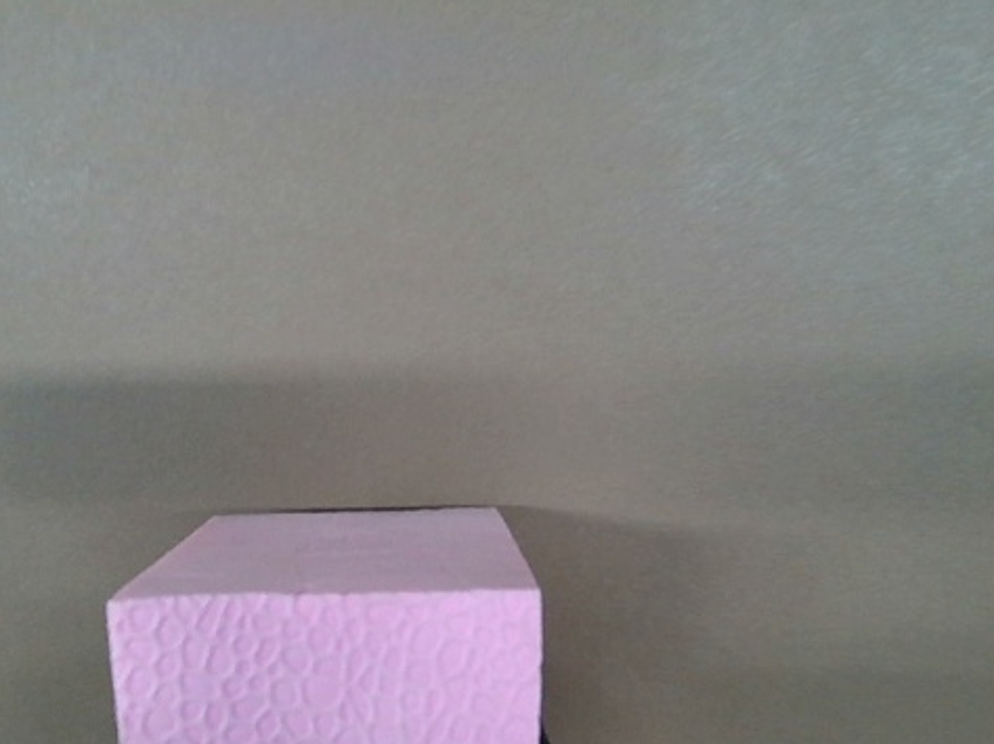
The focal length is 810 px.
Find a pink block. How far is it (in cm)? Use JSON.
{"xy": [326, 671], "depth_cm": 10.9}
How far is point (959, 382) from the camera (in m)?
0.161
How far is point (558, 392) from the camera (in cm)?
17.2
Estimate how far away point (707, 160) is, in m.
0.160
